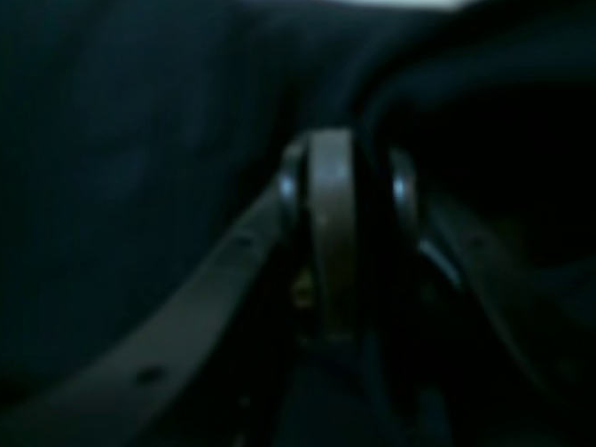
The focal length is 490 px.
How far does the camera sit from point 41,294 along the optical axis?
20.5cm

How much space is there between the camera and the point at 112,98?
0.207m

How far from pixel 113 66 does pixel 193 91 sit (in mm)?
36

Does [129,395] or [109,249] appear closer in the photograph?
[129,395]

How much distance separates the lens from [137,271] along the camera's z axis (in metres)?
0.201

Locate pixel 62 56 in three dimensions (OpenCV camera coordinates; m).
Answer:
(-0.095, -0.069, 0.211)

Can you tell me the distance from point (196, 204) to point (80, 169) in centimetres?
5.0

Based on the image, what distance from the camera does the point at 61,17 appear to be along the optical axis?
21.1cm

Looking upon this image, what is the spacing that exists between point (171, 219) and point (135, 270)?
2.4 centimetres

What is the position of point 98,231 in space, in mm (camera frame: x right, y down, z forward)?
(-77, 3, 204)

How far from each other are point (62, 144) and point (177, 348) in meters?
0.173

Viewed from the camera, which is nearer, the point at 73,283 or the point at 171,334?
the point at 171,334

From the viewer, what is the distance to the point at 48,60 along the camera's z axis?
0.211m

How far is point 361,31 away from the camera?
19.2cm

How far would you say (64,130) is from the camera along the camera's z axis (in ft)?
0.689

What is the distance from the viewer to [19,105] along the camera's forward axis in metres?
0.213

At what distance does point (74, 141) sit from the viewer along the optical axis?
209 mm

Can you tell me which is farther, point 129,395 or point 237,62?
point 237,62

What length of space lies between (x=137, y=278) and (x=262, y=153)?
0.068 m

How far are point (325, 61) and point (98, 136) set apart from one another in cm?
9.6

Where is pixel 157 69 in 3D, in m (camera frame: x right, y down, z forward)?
(-0.056, -0.063, 0.204)
